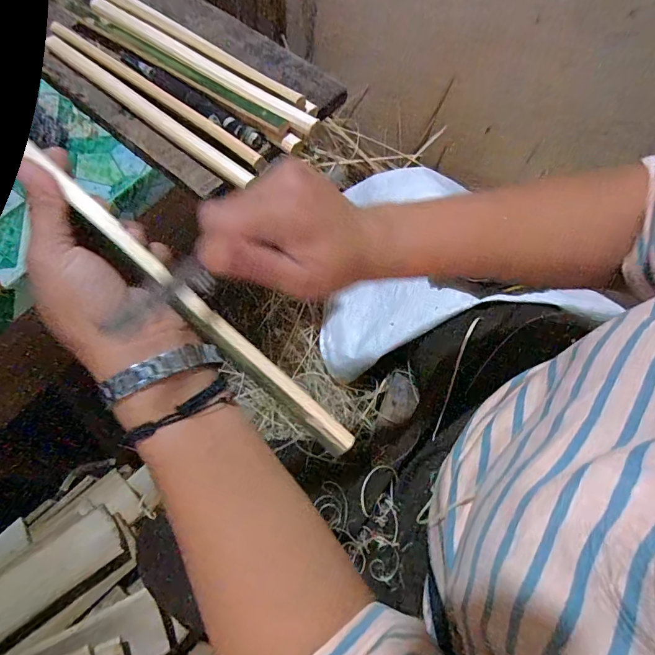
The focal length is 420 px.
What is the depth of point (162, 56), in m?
0.438
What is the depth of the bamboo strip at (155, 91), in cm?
43.5
